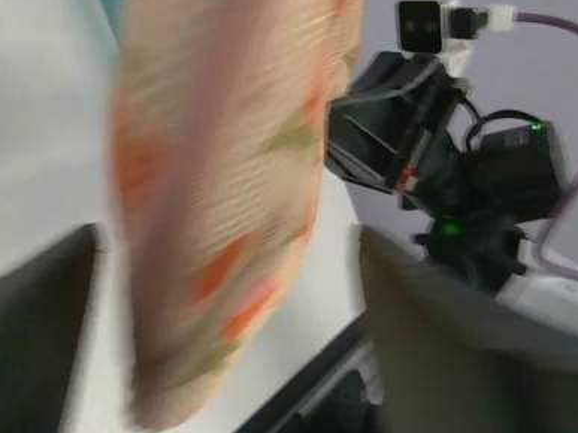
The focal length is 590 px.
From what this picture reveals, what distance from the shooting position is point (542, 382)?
0.06 metres

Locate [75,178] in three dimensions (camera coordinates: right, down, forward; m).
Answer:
(-0.192, -0.034, 0.509)

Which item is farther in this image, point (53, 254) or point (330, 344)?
point (330, 344)

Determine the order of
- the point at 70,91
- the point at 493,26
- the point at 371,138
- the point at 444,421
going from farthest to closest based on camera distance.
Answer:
the point at 70,91, the point at 493,26, the point at 371,138, the point at 444,421

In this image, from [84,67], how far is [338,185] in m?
0.44

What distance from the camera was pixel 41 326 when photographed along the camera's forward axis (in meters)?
0.10

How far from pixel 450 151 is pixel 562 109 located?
1.425 feet

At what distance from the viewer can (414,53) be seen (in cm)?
45.3

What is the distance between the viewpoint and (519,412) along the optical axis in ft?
0.21

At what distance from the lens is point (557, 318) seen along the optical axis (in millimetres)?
501

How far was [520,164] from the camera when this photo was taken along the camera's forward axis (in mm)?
451

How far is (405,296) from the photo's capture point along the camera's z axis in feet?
0.34

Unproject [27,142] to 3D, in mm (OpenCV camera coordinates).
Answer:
(-223, -63, 477)

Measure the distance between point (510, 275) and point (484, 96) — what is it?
428mm

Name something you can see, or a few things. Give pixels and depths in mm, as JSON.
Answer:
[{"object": "blurred bag", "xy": [227, 130], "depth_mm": 104}]

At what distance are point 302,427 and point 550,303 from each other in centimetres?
31.9

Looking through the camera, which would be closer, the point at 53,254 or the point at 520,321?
the point at 520,321

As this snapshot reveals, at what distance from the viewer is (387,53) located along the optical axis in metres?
0.45
